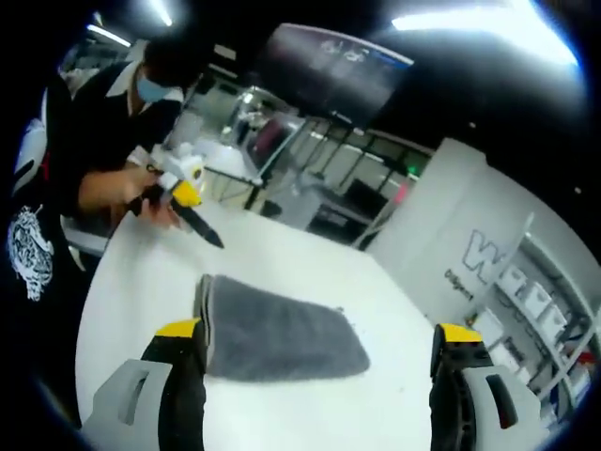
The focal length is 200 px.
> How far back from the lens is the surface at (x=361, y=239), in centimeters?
300.9cm from the camera.
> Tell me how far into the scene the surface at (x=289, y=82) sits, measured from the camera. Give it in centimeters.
About 53.4cm.
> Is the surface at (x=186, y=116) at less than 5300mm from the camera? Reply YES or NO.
YES.
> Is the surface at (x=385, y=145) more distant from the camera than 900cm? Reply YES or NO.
NO.
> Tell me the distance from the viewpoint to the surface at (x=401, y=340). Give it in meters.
0.549m from the camera.
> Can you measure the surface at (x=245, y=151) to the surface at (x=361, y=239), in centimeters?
Best guess: 247.6cm.
